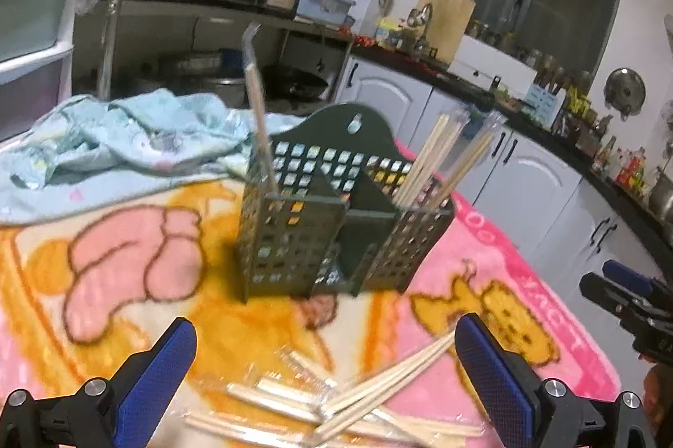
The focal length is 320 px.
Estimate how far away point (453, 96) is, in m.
1.218
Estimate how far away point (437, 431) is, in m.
0.204
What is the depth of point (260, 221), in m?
0.216
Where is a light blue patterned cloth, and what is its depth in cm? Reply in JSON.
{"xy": [89, 154], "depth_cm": 29.2}
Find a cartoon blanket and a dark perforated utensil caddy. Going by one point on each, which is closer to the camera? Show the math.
Cartoon blanket: at (72, 327), depth ~ 18.2 cm
Dark perforated utensil caddy: at (331, 231), depth ~ 24.1 cm
Depths: 18.2 < 24.1
Closer: cartoon blanket
